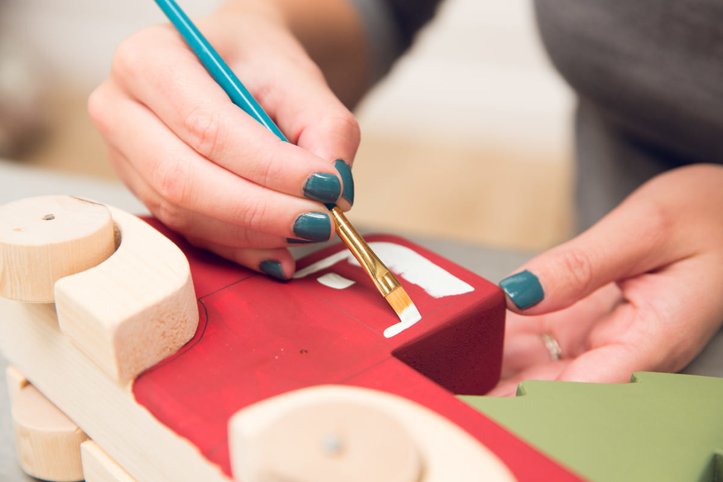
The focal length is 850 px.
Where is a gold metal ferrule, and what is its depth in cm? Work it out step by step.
Location: (364, 254)
Endpoints: (330, 209), (391, 291)
Size in the image = sqrt((391 - 330)**2 + (291 - 209)**2) = 102 px
Actual size ~ 2.9 cm
Depth = focal length * actual size / size in the image = 850 * 2.9 / 102 = 24.2 cm
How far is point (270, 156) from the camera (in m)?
0.239
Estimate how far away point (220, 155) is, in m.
0.246
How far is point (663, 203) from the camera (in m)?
0.284
